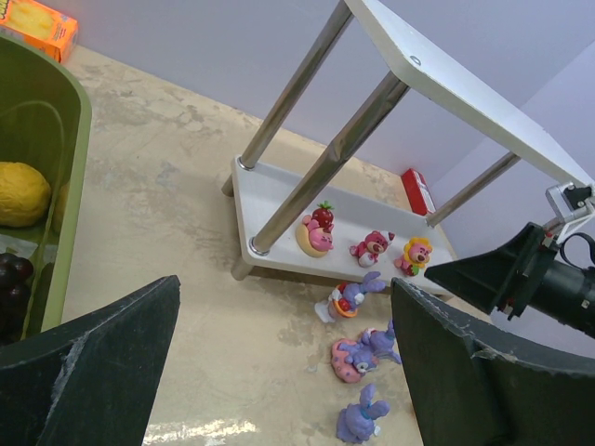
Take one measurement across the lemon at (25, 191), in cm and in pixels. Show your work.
Physical span ≈ 6.0 cm
Edge pixels: (25, 164), (25, 226)
Apparent span = 226 − 164 = 62 px
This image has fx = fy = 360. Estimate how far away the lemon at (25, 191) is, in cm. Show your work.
Distance = focal length × physical span / apparent span = 360 × 6.0 / 62 = 34.8 cm
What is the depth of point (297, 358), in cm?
48.2
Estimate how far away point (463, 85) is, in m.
0.389
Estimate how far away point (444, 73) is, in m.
0.363
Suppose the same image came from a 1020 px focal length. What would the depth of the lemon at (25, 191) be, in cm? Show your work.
Distance = focal length × physical span / apparent span = 1020 × 6.0 / 62 = 98.7 cm
